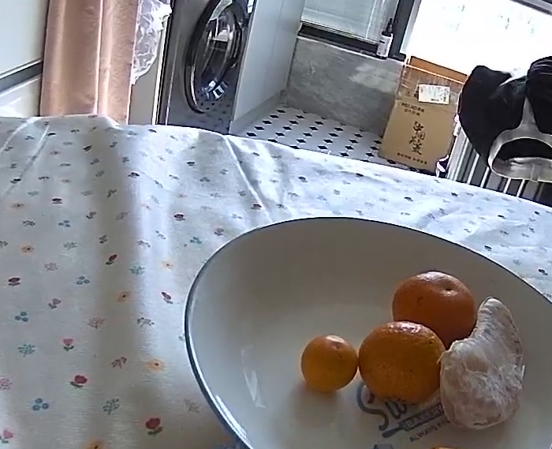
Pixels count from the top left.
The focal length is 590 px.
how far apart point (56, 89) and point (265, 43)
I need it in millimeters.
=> roughly 1389 millimeters
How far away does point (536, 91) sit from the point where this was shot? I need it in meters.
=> Maybe 1.137 meters.
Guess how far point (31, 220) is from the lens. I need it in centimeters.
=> Close to 34.2 centimeters.
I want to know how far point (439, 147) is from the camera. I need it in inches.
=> About 95.3 inches from the camera.
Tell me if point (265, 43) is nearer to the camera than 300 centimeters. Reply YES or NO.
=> YES
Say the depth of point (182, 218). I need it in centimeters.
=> Maybe 37.5 centimeters.
